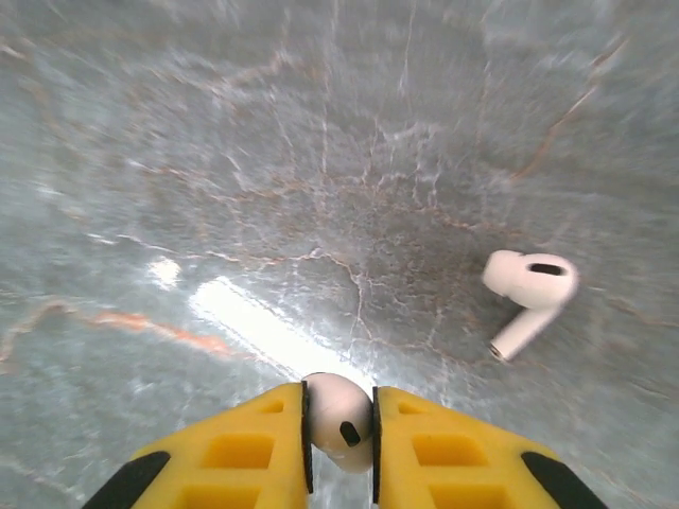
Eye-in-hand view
depth check: the white earbud located at (340, 414) vs the spot at pixel (161, 410), which is farther Answer: spot at pixel (161, 410)
Which is at a greater distance from the camera, the spot at pixel (551, 53) or the spot at pixel (205, 155)? Answer: spot at pixel (205, 155)
Please tell me the depth of the spot at pixel (142, 52) as seen from the camera. Report lengths in centimeters. Number only. Answer: 13.3
Pick the farther one: the spot at pixel (474, 453) or the spot at pixel (589, 155). Answer: spot at pixel (589, 155)
Let me know the depth of the spot at pixel (371, 216). Report lengths in centimeters. Number only. Answer: 12.5
Please determine how far apart the white earbud located at (340, 414) and the spot at pixel (474, 453) are. Report lengths in centimeters. Number only. Answer: 2.7
